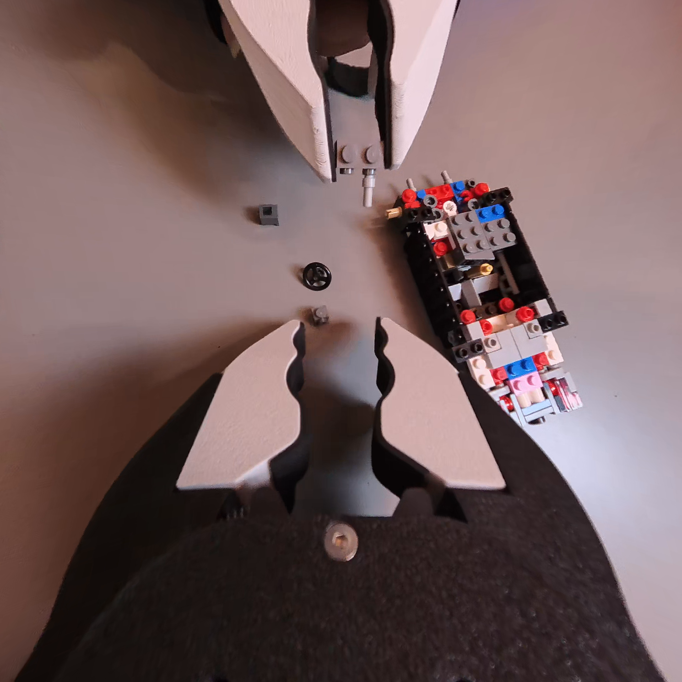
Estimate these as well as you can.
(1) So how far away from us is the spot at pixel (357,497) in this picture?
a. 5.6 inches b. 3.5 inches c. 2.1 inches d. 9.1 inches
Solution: a. 5.6 inches
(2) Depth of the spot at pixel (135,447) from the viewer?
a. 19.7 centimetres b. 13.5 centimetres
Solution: b. 13.5 centimetres
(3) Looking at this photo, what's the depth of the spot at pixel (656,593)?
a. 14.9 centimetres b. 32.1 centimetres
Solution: a. 14.9 centimetres
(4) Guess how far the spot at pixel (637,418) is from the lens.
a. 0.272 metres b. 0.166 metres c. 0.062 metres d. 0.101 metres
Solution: b. 0.166 metres
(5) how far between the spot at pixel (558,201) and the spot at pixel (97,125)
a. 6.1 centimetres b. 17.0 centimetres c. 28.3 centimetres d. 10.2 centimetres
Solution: c. 28.3 centimetres
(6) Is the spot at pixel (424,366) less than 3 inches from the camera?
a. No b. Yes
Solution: a. No
